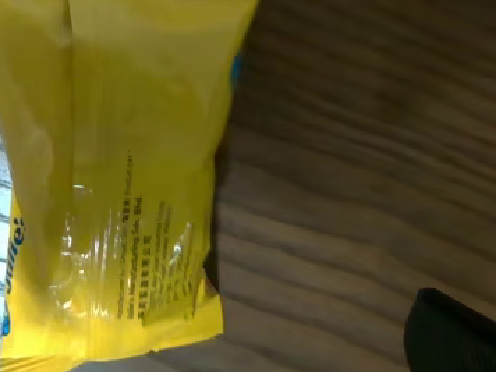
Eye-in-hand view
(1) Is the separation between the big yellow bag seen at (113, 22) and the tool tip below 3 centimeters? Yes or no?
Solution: no
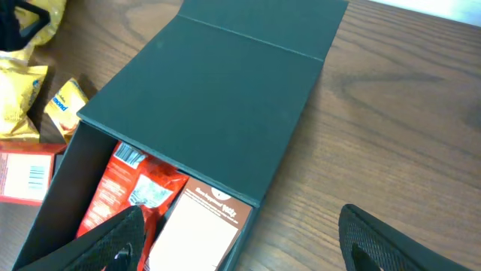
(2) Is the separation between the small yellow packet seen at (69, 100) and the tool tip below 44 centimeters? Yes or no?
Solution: yes
